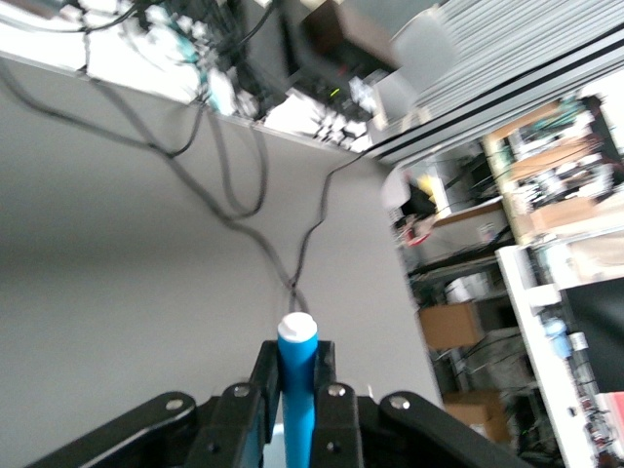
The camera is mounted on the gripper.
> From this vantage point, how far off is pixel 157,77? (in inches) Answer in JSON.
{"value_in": 17.7}
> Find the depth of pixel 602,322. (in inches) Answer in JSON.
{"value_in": 81.7}
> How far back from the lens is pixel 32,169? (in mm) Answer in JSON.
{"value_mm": 318}
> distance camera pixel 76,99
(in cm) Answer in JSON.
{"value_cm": 36.5}
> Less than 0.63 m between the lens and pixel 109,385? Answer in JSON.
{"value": true}
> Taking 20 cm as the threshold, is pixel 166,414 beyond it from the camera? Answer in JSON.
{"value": false}
